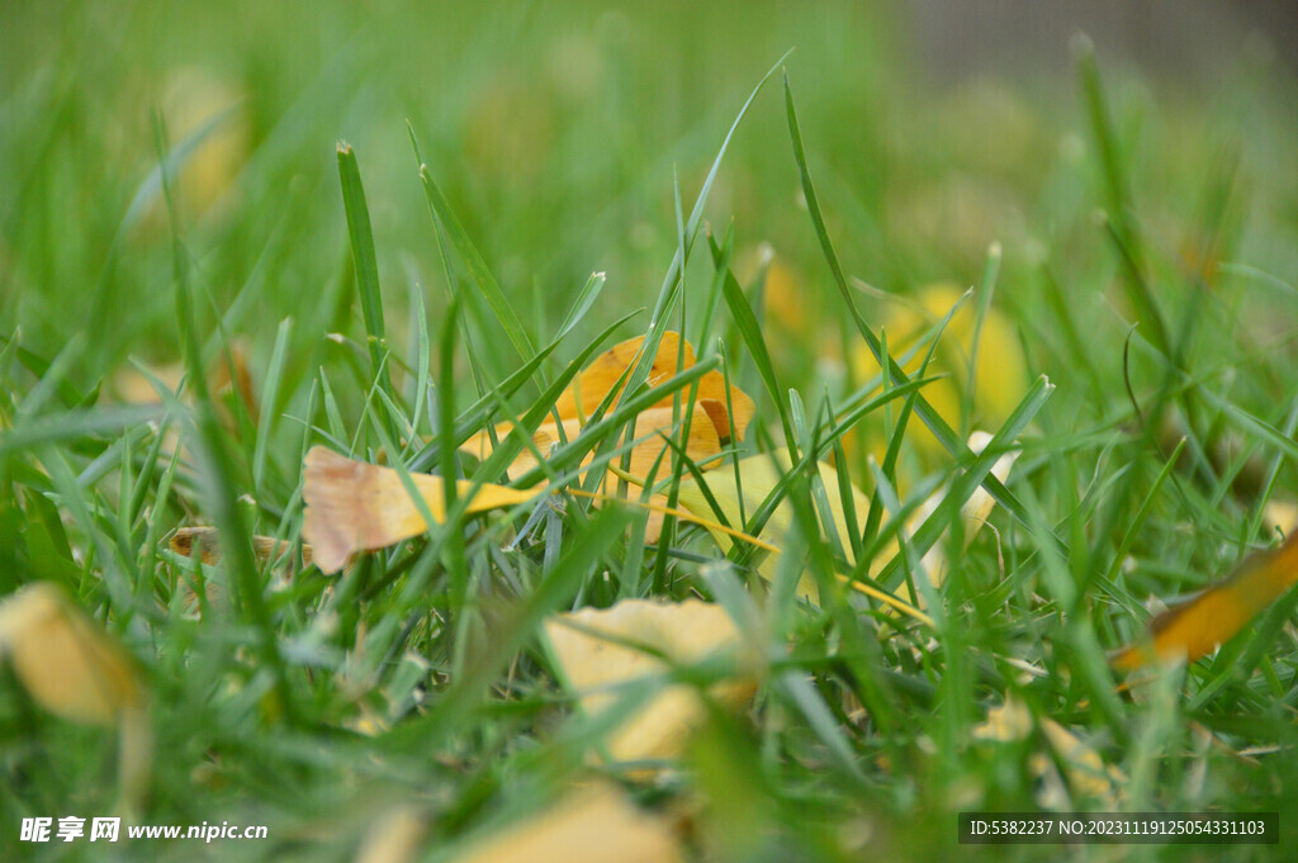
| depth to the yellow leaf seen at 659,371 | 11 inches |
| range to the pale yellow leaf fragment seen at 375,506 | 9 inches |
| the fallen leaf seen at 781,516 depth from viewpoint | 10 inches |
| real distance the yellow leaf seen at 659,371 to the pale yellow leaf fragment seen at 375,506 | 3 inches |
